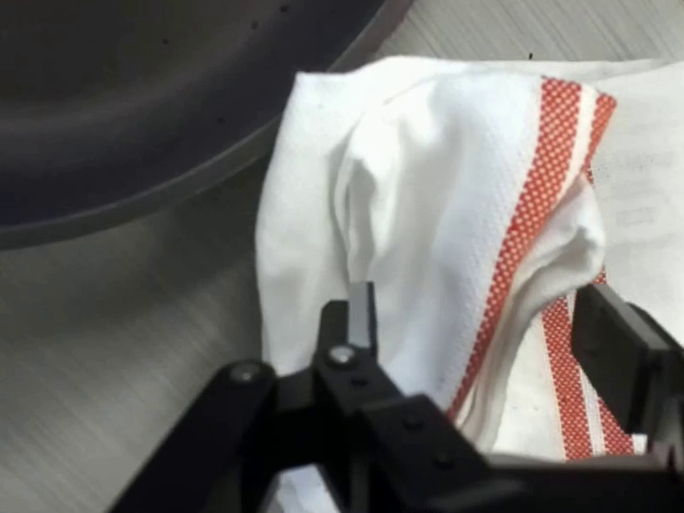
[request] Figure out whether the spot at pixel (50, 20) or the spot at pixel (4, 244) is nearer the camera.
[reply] The spot at pixel (4, 244).
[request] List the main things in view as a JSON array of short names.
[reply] ["white towel with red stripes", "dark round pan", "black gripper", "grey metallic-looking surface"]
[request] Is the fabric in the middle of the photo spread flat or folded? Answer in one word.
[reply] Folded
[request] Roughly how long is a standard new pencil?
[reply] About 19 cm (7.5 inches)
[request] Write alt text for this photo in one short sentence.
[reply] A black gripper reaches over a white towel with red stripes beside a dark round pan.
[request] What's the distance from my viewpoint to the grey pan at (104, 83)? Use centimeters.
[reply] 21.5cm.
